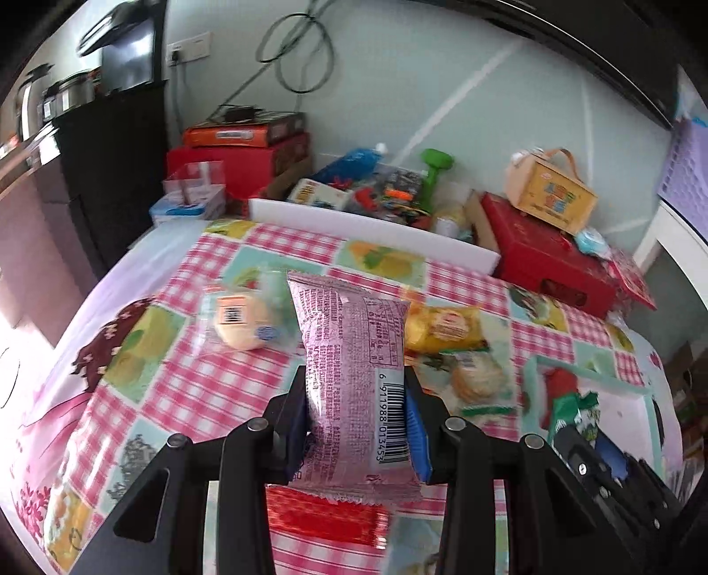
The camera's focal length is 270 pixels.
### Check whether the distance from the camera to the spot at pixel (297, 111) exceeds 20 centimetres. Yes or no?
yes

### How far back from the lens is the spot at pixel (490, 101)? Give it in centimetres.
The spot at pixel (490, 101) sits about 42.9 centimetres away.

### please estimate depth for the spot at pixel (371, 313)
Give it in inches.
It's 4.5 inches away.

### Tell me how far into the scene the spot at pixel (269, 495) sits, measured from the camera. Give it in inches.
That's 6.3 inches.

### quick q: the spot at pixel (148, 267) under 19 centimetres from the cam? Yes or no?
no

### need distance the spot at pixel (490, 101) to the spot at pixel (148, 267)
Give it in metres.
Around 0.741 metres, point to point.

